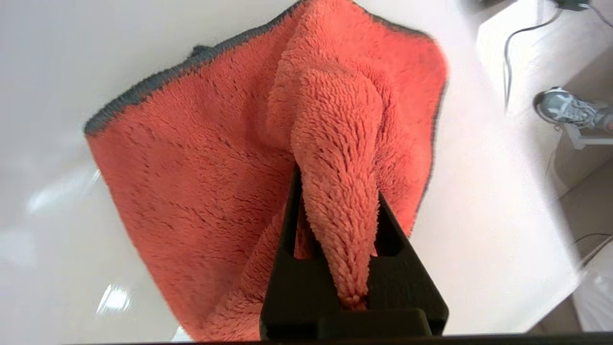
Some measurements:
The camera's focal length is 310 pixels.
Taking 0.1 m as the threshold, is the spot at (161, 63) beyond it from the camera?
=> yes
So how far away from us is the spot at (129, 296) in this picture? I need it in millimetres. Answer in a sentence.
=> Measured from the camera, the spot at (129, 296) is 159 mm away.
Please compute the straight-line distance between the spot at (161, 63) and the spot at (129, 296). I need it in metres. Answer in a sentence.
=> Going straight from the spot at (161, 63) to the spot at (129, 296) covers 0.119 m.
